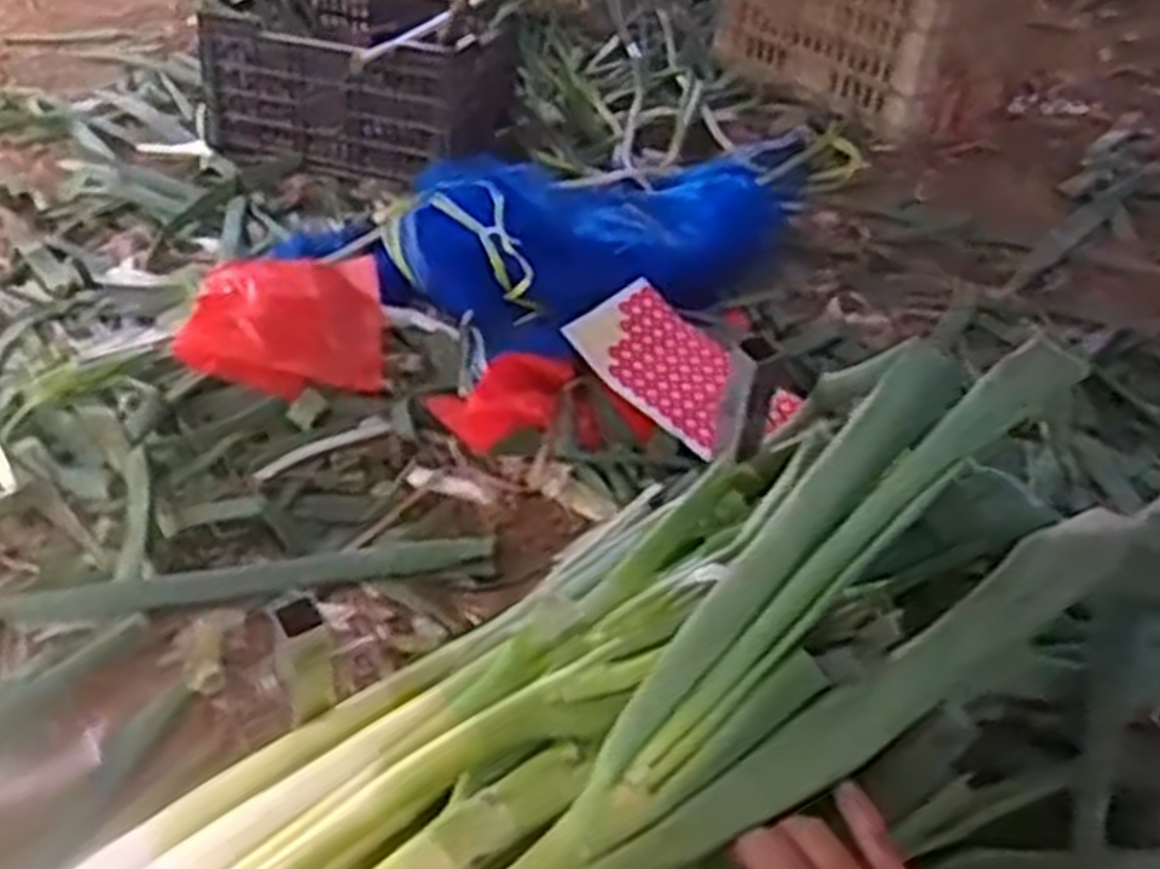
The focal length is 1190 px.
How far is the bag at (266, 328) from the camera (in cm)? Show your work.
Edges: (174, 334), (386, 331)
True size: about 28.0 cm
Size in the image = sqrt((386 - 174)^2 + (334 - 331)^2) = 212 px
Distance = focal length * true size / size in the image = 1190 * 28.0 / 212 = 157.2 cm
